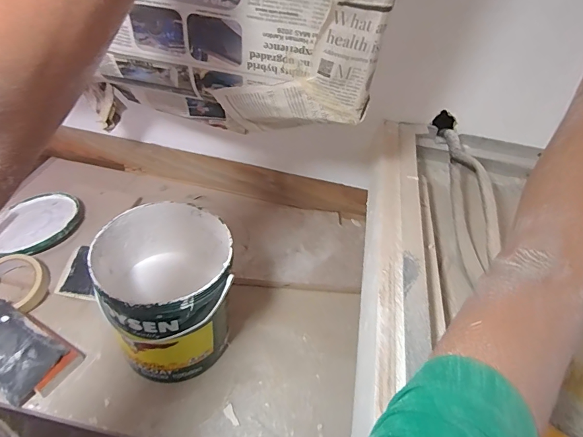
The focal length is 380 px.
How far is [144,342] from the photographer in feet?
1.529

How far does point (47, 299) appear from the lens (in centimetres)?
59.7

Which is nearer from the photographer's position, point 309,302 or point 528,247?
point 528,247

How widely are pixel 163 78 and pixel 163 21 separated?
6.7 cm

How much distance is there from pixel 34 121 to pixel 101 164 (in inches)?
27.94

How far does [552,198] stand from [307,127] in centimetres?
48.4

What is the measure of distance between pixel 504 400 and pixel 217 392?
428 millimetres

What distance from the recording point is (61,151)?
813mm

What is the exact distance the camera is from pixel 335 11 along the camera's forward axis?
0.332 metres

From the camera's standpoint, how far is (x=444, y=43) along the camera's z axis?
0.591 metres

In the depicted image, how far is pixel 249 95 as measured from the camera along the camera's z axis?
0.420 m

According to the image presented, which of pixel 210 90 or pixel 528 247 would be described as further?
pixel 210 90

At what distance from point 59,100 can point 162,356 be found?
0.376 m

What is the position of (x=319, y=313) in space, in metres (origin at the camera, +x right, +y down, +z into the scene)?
(0.048, 0.161, 0.658)

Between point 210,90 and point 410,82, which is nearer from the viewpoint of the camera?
point 210,90

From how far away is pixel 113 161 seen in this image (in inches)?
32.47

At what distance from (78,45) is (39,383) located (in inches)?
18.62

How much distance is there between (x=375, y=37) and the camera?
351 millimetres

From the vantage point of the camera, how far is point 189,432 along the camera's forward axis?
0.503 meters

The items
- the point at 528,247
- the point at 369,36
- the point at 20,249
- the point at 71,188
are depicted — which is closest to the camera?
the point at 528,247

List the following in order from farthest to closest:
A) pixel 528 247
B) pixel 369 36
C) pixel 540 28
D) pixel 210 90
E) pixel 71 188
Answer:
pixel 71 188 > pixel 540 28 > pixel 210 90 > pixel 369 36 > pixel 528 247

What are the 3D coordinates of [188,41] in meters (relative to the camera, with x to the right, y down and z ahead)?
(-0.103, -0.177, 0.383)

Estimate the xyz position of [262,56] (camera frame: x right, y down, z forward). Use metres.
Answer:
(-0.029, -0.161, 0.382)
